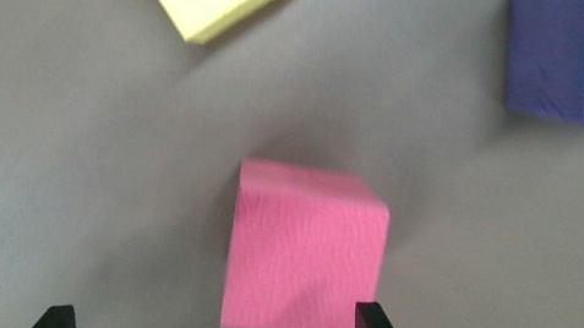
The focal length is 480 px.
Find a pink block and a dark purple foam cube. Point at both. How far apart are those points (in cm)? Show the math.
Pink block: at (309, 238), depth ≈ 18.8 cm
Dark purple foam cube: at (572, 26), depth ≈ 17.7 cm
Gap across the image ≈ 12.8 cm
Depth gap = 18.8 - 17.7 = 1.1 cm
Distance = √(gap across the image² + depth gap²) = √(12.8² + 1.1²) = 12.8 cm
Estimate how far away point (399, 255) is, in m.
0.247
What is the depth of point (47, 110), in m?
0.235
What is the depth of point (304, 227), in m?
0.188
